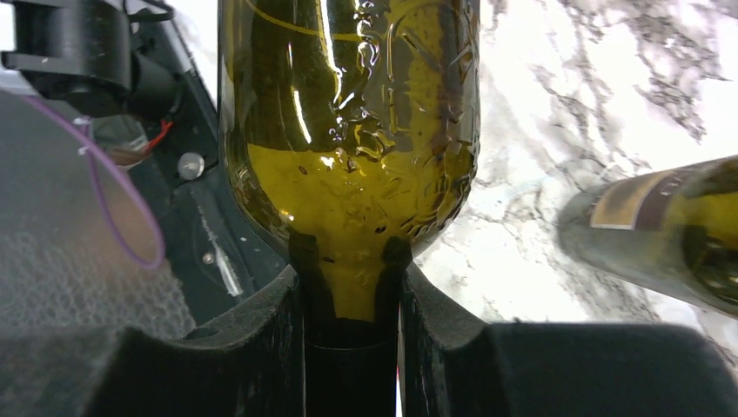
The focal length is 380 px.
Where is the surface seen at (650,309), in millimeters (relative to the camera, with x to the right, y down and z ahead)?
(240, 85, 321)

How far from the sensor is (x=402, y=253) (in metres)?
0.110

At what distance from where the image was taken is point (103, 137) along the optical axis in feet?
1.415

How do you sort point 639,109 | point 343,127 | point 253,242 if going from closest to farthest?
point 343,127, point 639,109, point 253,242

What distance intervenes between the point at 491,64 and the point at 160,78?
32.4 centimetres

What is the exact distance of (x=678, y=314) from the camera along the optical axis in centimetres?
31.7

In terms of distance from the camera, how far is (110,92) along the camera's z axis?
1.024 feet

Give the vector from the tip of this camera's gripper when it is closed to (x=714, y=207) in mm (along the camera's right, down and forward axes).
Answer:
(145, -20, 3)

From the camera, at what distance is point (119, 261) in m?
0.423

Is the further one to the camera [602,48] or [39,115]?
[39,115]

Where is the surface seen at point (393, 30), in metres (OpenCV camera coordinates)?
(0.006, -0.044, 0.091)

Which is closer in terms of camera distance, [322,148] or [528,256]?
[322,148]

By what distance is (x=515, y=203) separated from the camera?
1.132ft

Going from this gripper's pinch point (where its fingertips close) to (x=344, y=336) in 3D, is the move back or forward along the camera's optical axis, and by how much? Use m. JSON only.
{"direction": "back", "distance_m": 0.034}

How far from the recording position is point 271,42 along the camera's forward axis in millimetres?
93

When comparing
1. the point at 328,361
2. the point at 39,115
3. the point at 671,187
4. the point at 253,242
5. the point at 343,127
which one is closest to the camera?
the point at 343,127

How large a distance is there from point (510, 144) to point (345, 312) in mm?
286

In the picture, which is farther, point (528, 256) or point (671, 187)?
point (528, 256)

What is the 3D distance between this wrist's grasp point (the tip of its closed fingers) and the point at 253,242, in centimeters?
27.3

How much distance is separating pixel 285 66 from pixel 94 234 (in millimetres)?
455

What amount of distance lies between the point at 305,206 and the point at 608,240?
206mm

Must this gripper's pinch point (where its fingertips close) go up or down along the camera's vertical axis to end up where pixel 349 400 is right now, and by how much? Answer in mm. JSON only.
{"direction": "down", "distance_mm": 42}

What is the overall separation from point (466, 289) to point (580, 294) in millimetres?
99

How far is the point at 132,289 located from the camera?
0.419 m

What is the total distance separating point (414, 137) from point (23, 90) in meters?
0.356

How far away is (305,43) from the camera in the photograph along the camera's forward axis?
91 mm

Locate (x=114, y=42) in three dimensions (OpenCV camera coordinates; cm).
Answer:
(-20.6, -13.5, 30.0)
